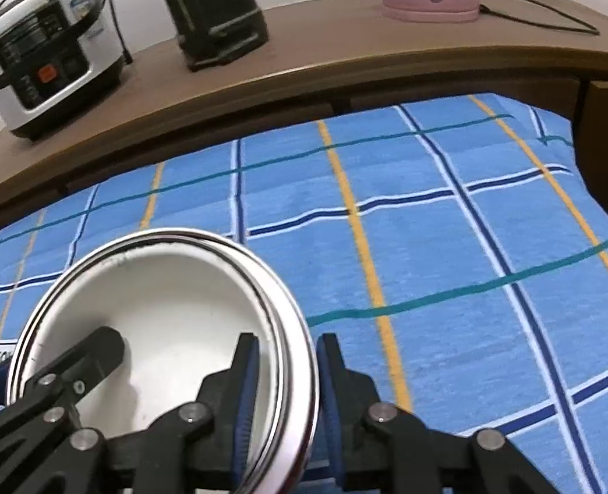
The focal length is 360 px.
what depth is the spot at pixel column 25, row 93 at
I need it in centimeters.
32 cm
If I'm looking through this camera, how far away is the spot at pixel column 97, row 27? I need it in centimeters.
35 cm
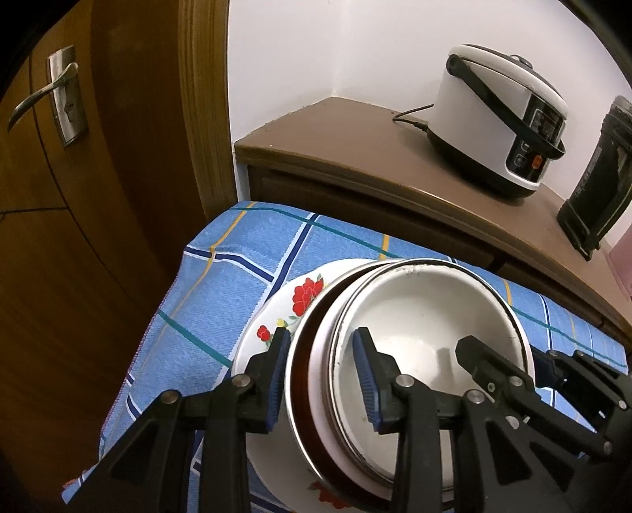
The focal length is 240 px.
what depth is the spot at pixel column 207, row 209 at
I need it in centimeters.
27 cm
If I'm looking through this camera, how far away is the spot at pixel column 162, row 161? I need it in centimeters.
22 cm
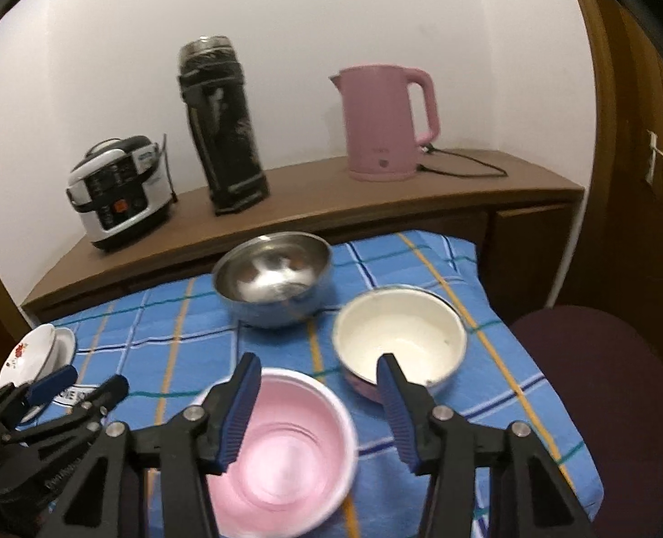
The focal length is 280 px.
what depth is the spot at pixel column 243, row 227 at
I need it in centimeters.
40 cm
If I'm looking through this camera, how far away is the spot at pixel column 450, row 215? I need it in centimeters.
45 cm
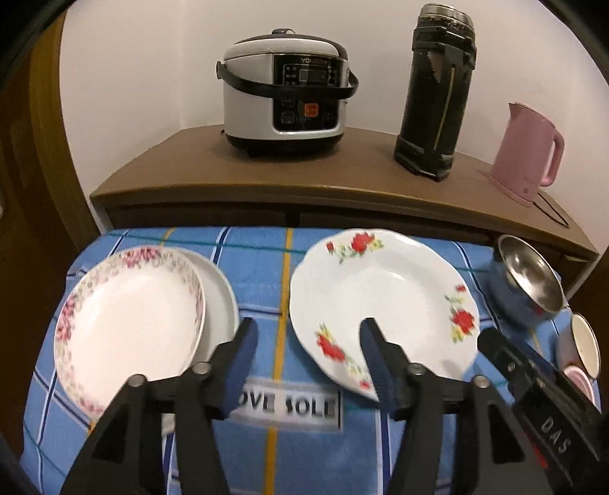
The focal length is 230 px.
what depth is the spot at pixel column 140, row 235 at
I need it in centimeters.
26 cm
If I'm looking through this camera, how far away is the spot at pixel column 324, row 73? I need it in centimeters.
25 cm
